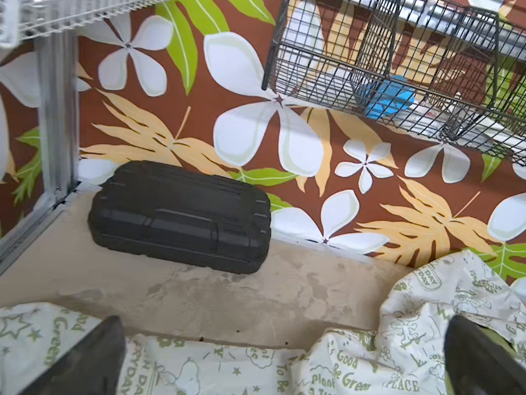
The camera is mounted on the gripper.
What is the forward (approach-axis) distance from the jaw tips to the cloth at (361, 389)? Use a full sentence.
In the gripper's forward direction, the gap from the tips to the cloth at (361, 389) measures 0.162 meters.
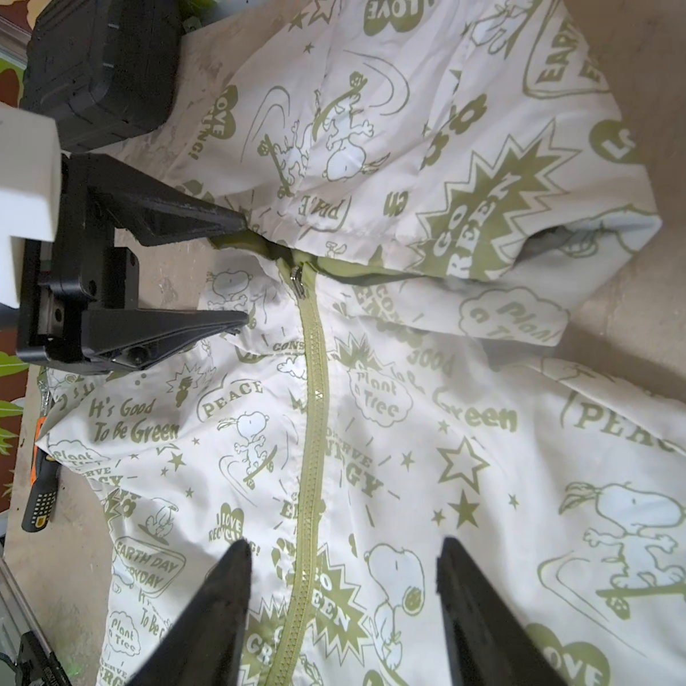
What is the forward (approach-axis) distance from the jaw tips to the cloth at (417, 146)? Use a full sentence.
In the gripper's forward direction, the gap from the tips to the cloth at (417, 146) measures 0.147 meters.
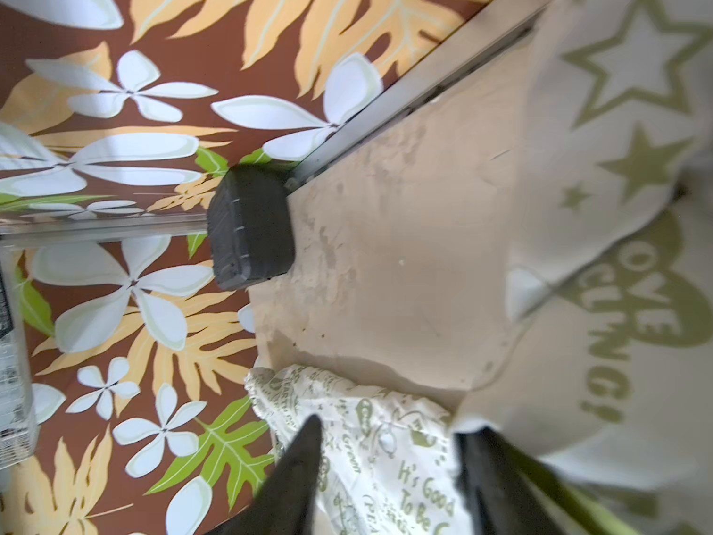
What is the forward (approach-axis) distance from the jaw tips to the cloth at (389, 471)? Use a full sentence.
In the gripper's forward direction, the gap from the tips to the cloth at (389, 471) measures 0.088 meters.
